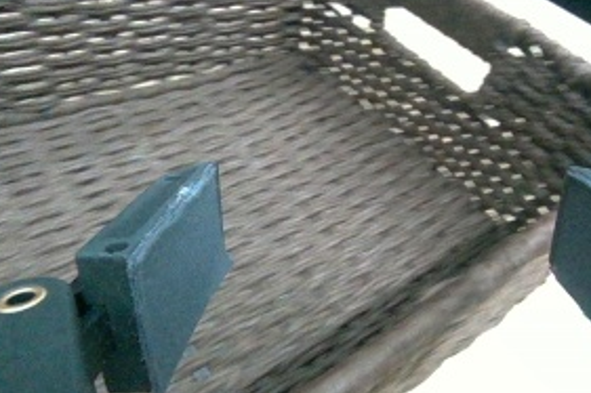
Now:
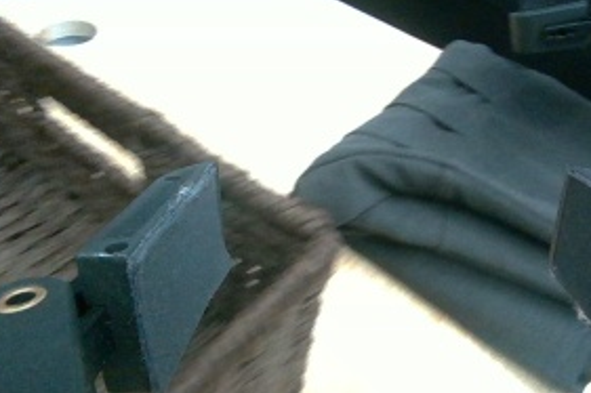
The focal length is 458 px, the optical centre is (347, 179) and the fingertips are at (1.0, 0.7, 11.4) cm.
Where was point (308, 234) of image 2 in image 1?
out of view
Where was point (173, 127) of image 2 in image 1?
[542, 34]
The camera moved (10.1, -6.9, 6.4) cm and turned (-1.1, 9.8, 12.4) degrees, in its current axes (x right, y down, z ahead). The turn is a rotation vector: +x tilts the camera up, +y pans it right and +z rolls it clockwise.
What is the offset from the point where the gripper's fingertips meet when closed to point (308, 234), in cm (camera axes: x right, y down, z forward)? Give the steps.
Match in image 1: out of view, so can't triangulate
Depth ≈ 14.1 cm
Right of the camera = (x − centre x) × depth ÷ focal length = (308 − 347) × 14.1 ÷ 458 = -1.2 cm
Down from the camera = (y − centre y) × depth ÷ focal length = (234 − 179) × 14.1 ÷ 458 = 1.7 cm
Offset = (right, down, depth) − fingertips = (-1.2, 1.7, 14.1) − (1.0, 0.7, 11.4) = (-2.2, 1.0, 2.7) cm
Would the fingertips close on that exact spot? no
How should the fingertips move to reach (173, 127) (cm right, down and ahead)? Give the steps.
Match in image 1: (542, 34)
Lens distortion: small
Without the rotation = (542, 34) rotated by (1.1, -9.8, -12.4) degrees = (422, 3)
Parallax in x = 422 − 173 = 249 px
Pixels from centre = 422 − 347 = 75 px
Depth = (focal length × move right − pixels from centre × move ahead) ÷ parallax = (458 × 10.1 − 75 × 6.4) ÷ 249 = (4625.8 − 480) ÷ 249 = 4145.8 ÷ 249 = 16.6 cm
Right of the camera = (x − centre x) × depth ÷ focal length = (173 − 347) × 16.6 ÷ 458 = -6.3 cm
Down from the camera = (y − centre y) × depth ÷ focal length = (127 − 179) × 16.6 ÷ 458 = -1.9 cm
Offset = (right, down, depth) − fingertips = (-6.3, -1.9, 16.6) − (1.0, 0.7, 11.4) = (-7.3, -2.6, 5.2) cm
Would the fingertips close on that exact spot? no
